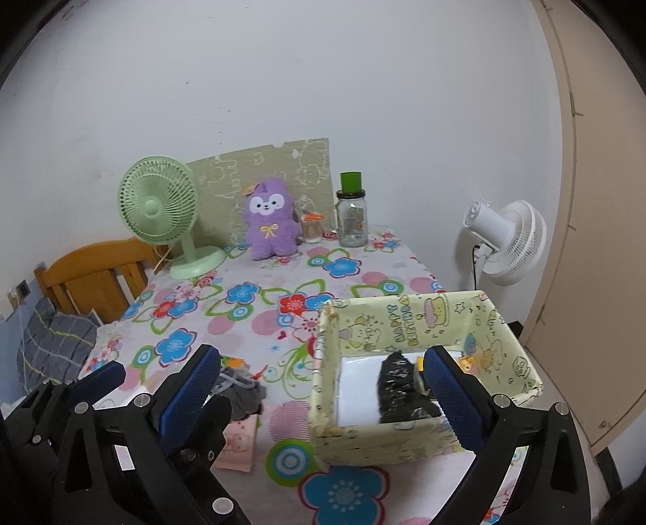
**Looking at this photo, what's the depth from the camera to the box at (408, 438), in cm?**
14

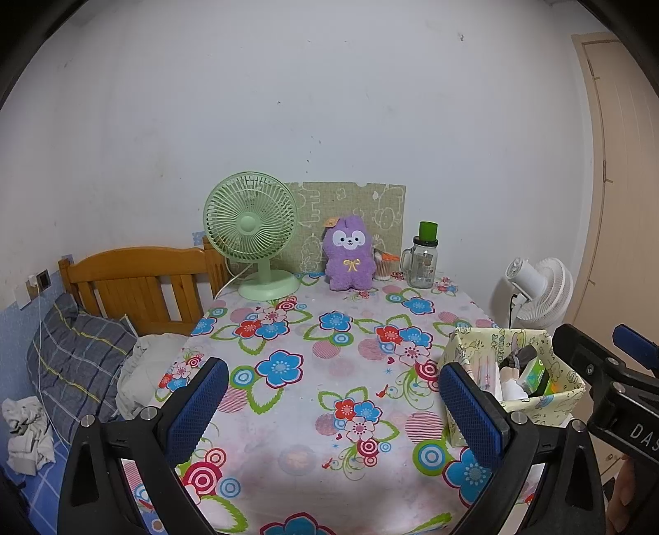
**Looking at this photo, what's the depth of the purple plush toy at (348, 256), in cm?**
68

